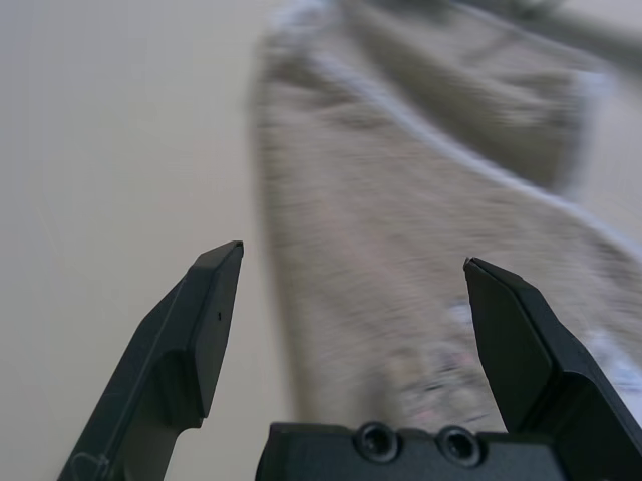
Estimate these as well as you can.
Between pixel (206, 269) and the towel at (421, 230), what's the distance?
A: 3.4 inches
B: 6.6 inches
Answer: B
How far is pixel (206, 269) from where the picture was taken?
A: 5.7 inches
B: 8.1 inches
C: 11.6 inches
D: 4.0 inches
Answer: D
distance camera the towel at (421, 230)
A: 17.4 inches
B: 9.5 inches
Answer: B
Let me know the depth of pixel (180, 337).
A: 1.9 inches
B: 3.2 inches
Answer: B
